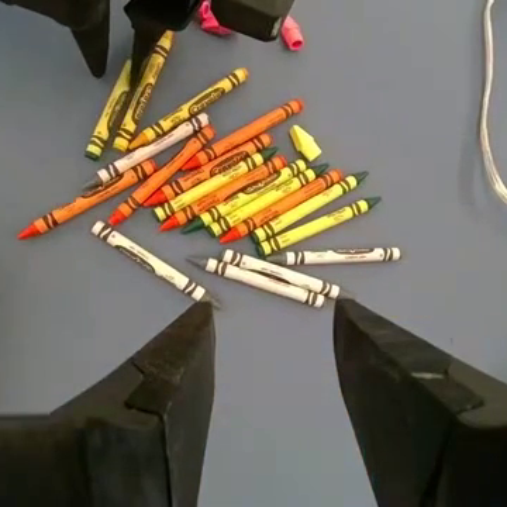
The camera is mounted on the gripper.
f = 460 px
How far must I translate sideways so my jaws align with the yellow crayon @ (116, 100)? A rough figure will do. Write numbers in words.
Left eight centimetres
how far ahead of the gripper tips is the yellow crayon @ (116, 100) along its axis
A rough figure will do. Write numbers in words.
Twenty centimetres
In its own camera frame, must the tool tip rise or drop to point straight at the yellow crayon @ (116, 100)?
Up
